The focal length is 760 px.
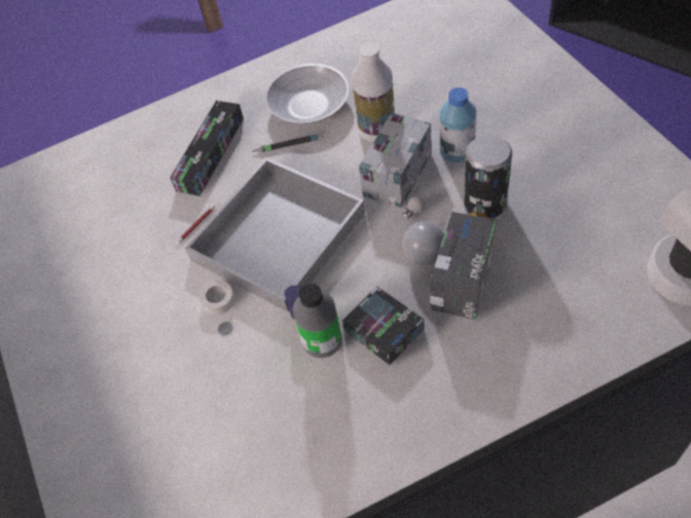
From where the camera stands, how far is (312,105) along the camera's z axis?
136.5cm

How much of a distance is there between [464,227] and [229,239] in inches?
14.72

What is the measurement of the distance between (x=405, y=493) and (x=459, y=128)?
79.5cm

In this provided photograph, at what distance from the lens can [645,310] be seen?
1.06 meters

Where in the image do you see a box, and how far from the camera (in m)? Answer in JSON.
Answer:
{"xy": [463, 265], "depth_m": 1.044}

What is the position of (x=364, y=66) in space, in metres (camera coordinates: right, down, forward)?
(0.029, -0.301, 1.195)

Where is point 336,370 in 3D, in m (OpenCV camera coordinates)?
(-0.012, 0.155, 1.059)

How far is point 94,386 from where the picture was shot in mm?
1082

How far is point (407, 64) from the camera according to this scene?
55.40 inches

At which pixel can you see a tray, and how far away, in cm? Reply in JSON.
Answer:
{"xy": [276, 231], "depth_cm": 120.8}

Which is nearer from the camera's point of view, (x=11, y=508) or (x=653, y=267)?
(x=11, y=508)

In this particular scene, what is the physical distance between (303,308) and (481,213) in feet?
1.07

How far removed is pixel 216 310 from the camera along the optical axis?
1122 mm

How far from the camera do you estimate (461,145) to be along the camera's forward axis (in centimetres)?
122.5

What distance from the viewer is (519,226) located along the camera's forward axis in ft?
3.84

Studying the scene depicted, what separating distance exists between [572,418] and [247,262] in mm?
729

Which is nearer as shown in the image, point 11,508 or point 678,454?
point 678,454

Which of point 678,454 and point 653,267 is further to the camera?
point 653,267

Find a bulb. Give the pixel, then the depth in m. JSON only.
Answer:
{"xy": [413, 207], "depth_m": 1.183}

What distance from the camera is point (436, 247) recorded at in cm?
110.1
